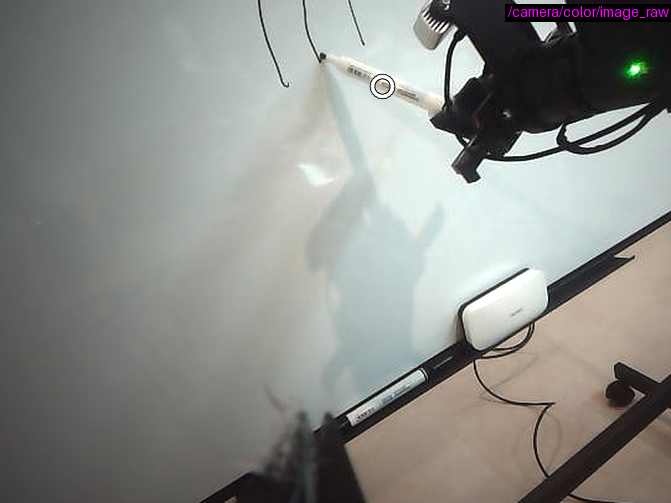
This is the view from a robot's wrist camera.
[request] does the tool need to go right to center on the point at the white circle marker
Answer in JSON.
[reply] {"value": true}
